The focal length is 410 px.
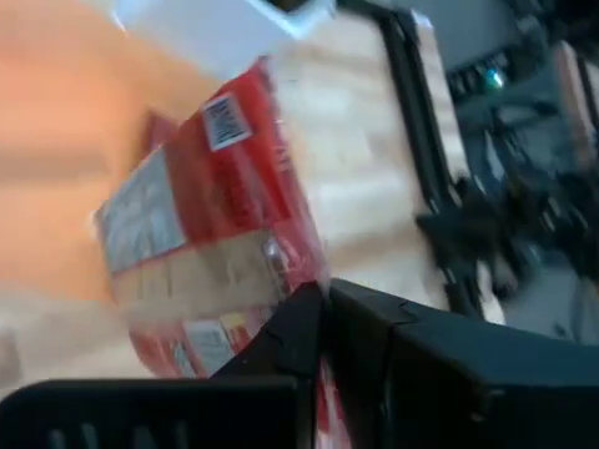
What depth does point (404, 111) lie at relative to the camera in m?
0.724

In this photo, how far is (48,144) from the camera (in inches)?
12.05

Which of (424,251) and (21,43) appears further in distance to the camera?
(424,251)

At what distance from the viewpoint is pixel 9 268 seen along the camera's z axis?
27.1 centimetres

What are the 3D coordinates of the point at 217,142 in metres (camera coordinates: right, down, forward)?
(-0.026, -0.026, 0.127)

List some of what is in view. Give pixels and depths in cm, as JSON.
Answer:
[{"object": "basket", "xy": [16, 162], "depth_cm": 28.7}]

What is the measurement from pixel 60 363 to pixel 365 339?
296 mm

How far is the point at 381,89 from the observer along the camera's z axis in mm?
691

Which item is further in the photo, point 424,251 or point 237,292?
point 424,251

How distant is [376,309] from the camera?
2.87 inches

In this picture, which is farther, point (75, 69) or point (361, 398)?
point (75, 69)

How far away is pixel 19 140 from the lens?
291 mm

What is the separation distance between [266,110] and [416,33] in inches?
30.86

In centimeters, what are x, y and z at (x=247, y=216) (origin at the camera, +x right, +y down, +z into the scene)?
(-1.5, -0.2, 11.9)

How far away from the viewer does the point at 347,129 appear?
1.972 feet

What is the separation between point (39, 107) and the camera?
0.306m

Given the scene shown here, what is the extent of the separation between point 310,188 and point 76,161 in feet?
0.938

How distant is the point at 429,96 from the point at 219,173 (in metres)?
0.714
